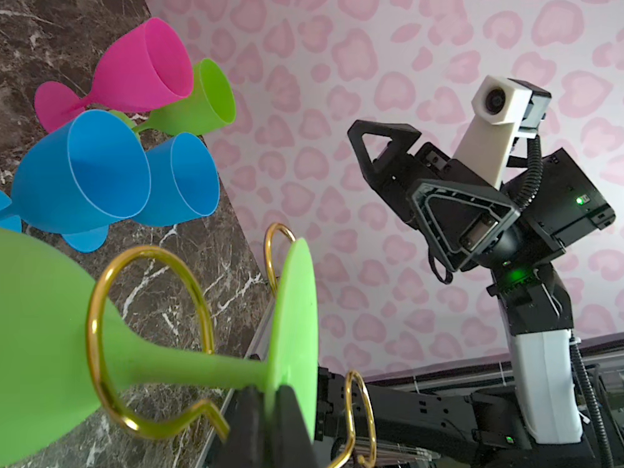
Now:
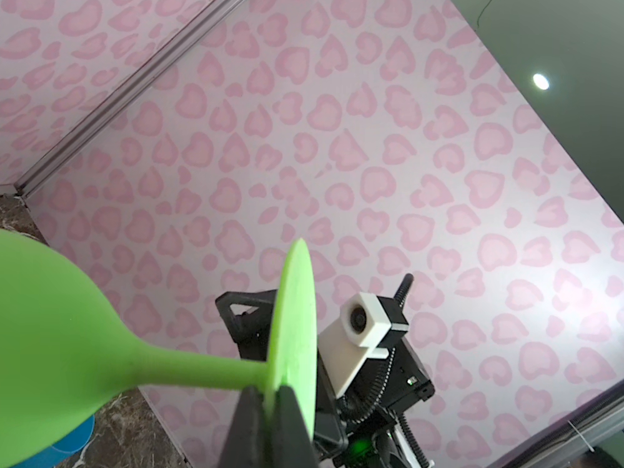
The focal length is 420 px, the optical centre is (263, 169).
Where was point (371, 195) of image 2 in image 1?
[545, 37]
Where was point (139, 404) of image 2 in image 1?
[221, 197]
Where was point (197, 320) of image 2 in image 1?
[291, 132]
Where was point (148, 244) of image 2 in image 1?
[255, 35]
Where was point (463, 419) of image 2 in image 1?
hidden
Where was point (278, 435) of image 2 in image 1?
on the gripper
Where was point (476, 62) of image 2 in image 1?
out of view
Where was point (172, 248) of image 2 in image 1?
[281, 47]
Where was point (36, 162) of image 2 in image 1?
out of view
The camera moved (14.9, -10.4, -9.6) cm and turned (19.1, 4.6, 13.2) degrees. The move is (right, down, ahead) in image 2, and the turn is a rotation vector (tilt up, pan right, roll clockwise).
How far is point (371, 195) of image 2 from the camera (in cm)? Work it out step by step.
In image 1: (545, 37)
Lens distortion: small, but non-square pixels can throw off triangulation
Depth ~ 85.3 cm
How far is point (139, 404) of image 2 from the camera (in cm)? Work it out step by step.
In image 1: (221, 197)
Lens distortion: small, but non-square pixels can throw off triangulation
Depth ~ 82.8 cm
